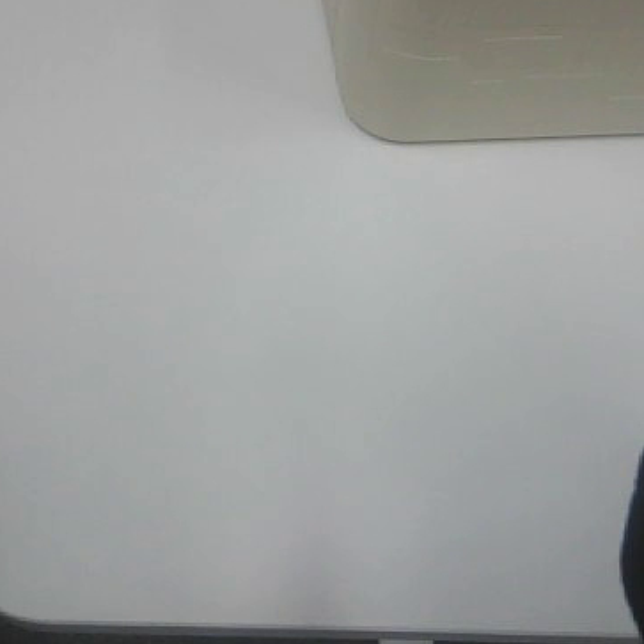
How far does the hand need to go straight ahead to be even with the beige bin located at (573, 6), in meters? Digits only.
0.290
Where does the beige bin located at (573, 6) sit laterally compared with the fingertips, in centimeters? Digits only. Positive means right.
11.9
